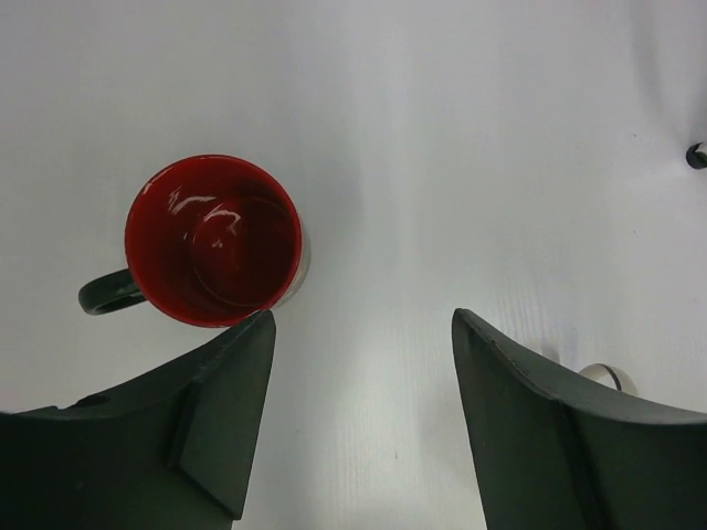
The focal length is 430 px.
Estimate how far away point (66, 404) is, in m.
0.353
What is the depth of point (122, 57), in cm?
36.3
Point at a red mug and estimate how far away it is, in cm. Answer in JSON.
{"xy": [217, 248], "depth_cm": 35.3}
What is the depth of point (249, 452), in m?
0.121
